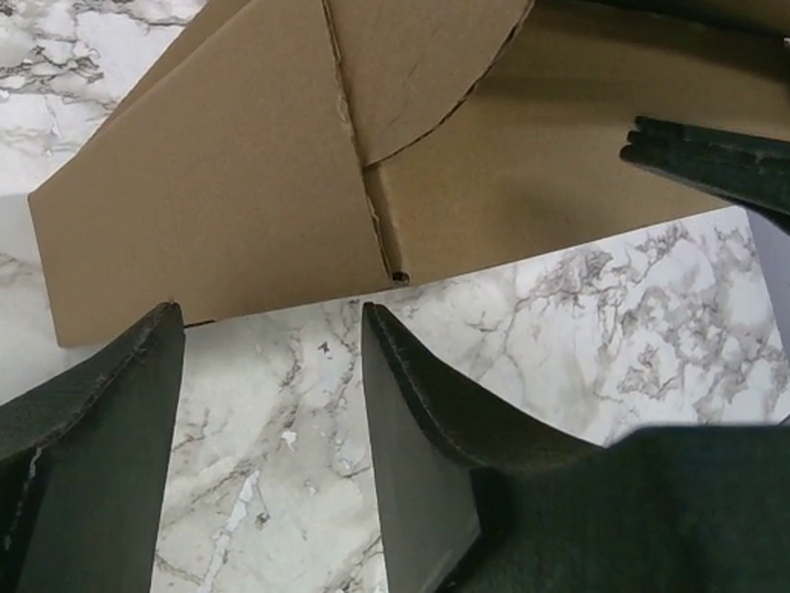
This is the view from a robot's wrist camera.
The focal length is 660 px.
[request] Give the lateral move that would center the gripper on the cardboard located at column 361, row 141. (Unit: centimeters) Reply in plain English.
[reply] The arm's lateral step to align the jaws with the cardboard located at column 361, row 141 is 1.7 centimeters right.
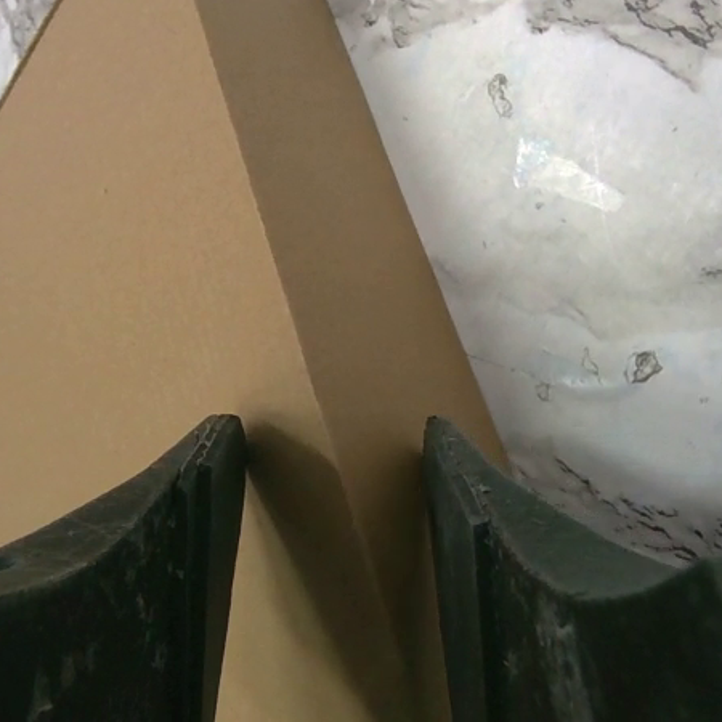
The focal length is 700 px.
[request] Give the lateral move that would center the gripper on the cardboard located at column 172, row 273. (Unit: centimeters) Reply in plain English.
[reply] The arm's lateral step to align the jaws with the cardboard located at column 172, row 273 is 4.1 centimeters left.
